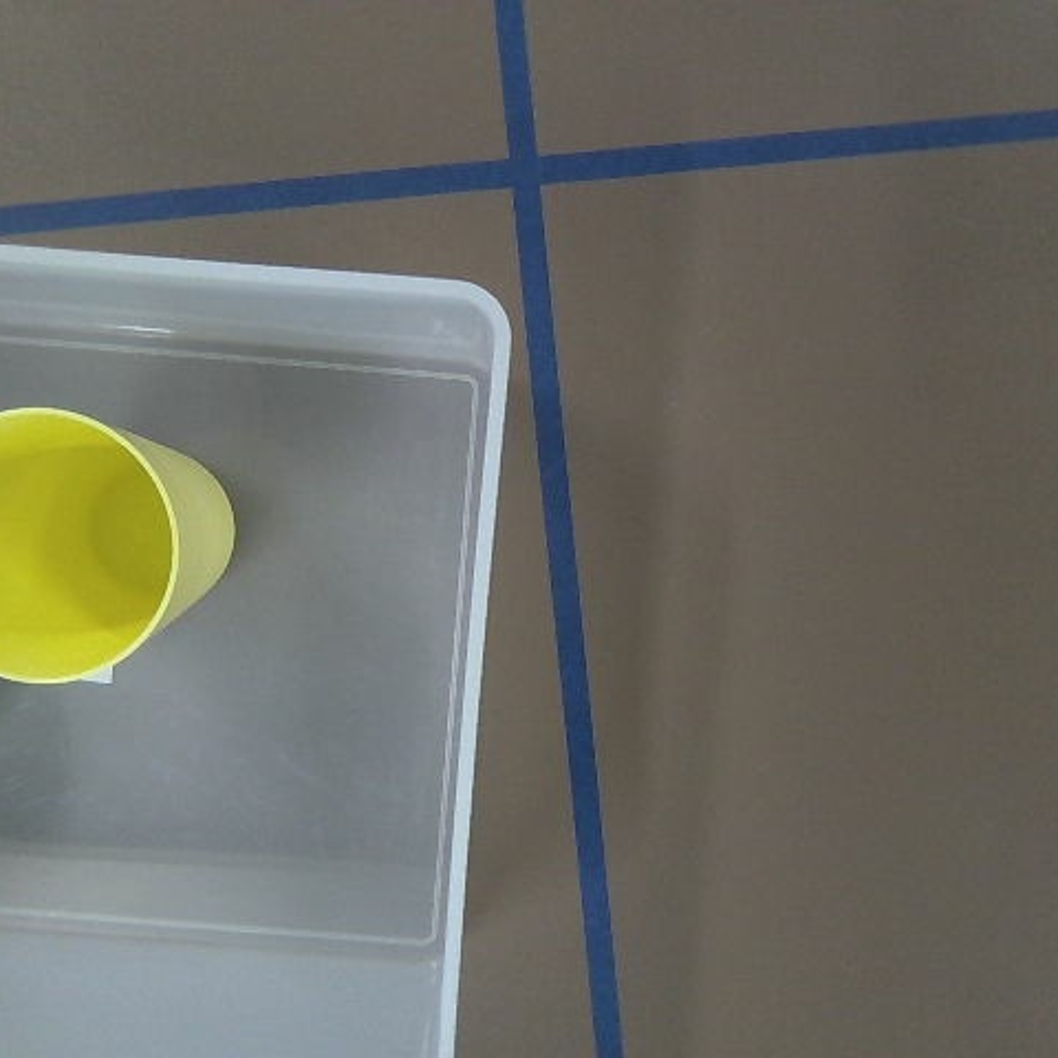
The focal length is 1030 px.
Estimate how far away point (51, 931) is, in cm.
36.9
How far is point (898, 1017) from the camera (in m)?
0.38
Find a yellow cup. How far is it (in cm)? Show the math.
Position in the image: (62, 534)
Endpoints: (11, 678), (108, 427)
Size in pixels = sqrt((108 - 11)^2 + (678 - 427)^2) = 269 px
Actual size ≈ 8.2 cm
Distance = focal length * actual size / size in pixels = 1030 * 8.2 / 269 = 31.4 cm
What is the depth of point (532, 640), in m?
0.37
